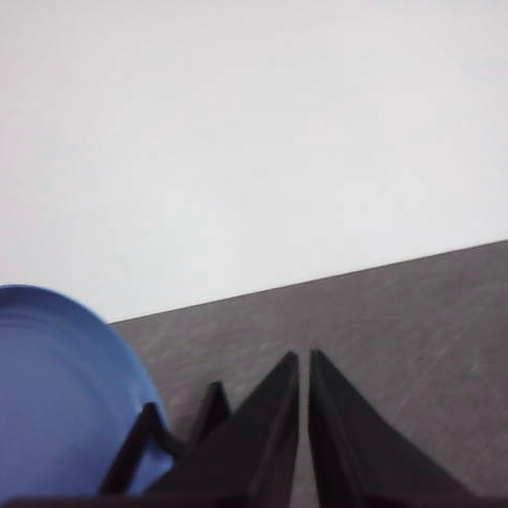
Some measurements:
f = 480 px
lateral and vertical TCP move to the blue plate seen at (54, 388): left 6.8 inches, then down 5.4 inches
